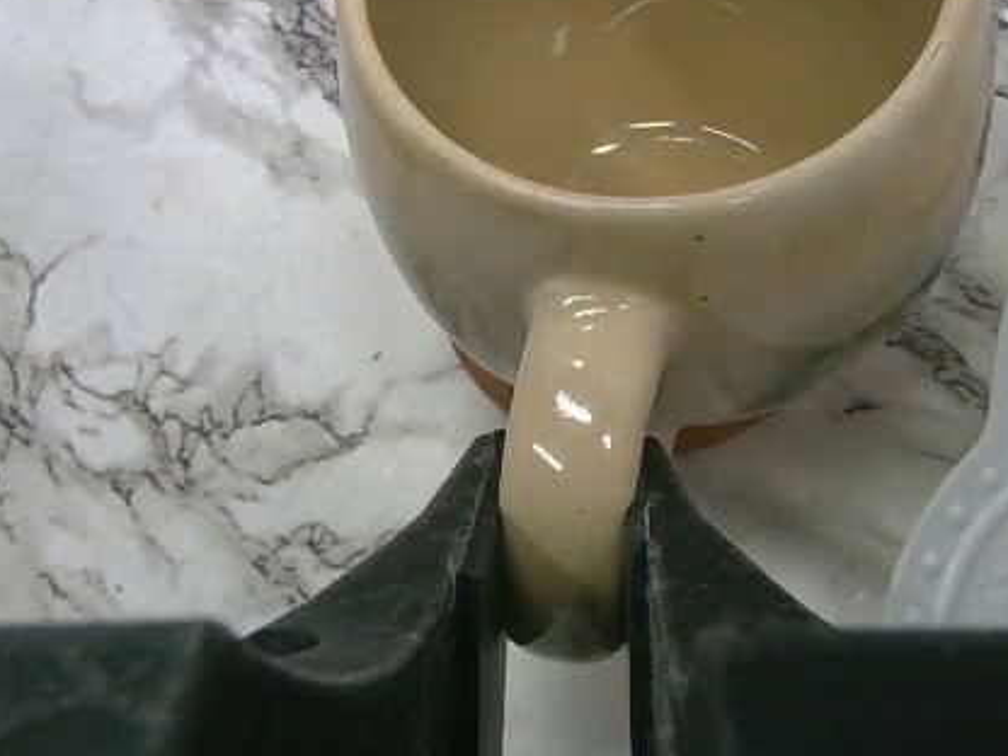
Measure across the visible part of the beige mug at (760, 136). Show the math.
True span ≈ 8.6 cm
Opposite edges: (396, 257), (992, 60)
Span in the image = √((992 − 396)² + (257 − 60)²) = 628 px
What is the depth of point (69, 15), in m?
0.265
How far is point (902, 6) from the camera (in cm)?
14.4
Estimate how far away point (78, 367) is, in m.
0.215
